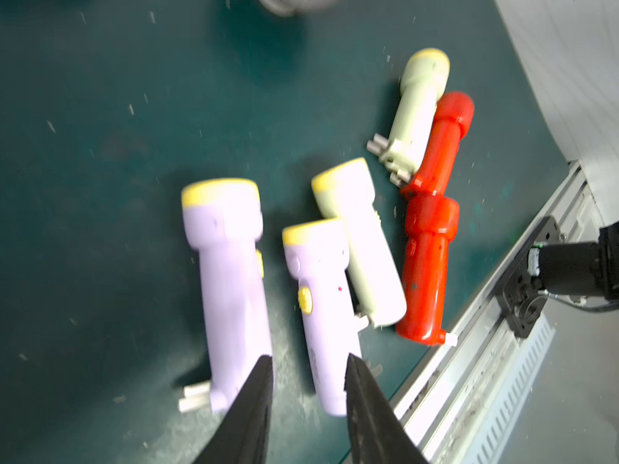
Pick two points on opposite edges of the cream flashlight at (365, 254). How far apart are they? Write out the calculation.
Physical size ~ 11.8 cm
Endpoints: (336, 166), (389, 325)
Apparent size = sqrt((389 - 336)**2 + (325 - 166)**2) = 168 px
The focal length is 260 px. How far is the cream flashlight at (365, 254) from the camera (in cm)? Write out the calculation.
Distance from the camera = focal length * physical size / apparent size = 260 * 11.8 / 168 = 18.3 cm
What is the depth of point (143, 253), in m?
0.156
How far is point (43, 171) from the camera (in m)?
0.140
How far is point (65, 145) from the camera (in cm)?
14.6
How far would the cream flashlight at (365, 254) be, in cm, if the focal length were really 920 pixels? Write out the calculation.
Distance from the camera = focal length * physical size / apparent size = 920 * 11.8 / 168 = 64.6 cm
